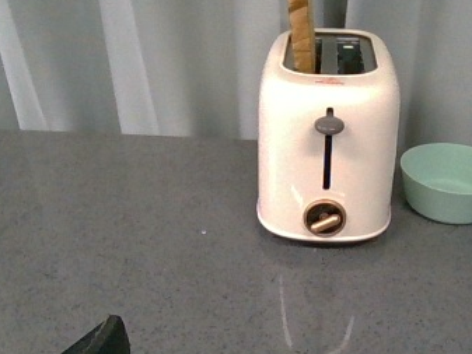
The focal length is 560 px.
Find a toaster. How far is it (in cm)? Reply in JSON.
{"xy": [329, 123], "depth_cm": 45.9}
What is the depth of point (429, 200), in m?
0.581
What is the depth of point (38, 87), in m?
0.739
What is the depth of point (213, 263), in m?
0.529
